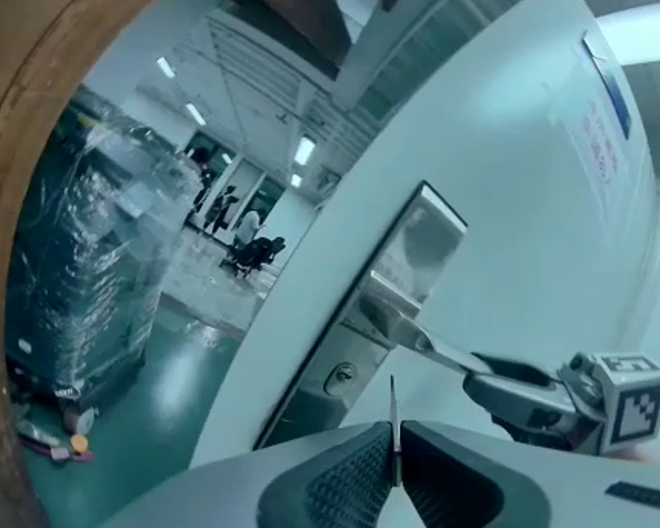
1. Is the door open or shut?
The door is open, with the room visible past its edge.
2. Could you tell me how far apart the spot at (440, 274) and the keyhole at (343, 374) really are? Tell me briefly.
13.9 cm or so.
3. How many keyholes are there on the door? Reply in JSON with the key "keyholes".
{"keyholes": 1}
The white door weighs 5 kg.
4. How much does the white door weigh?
The white door weighs 5 kg.
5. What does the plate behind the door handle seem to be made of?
Shiny silver metal
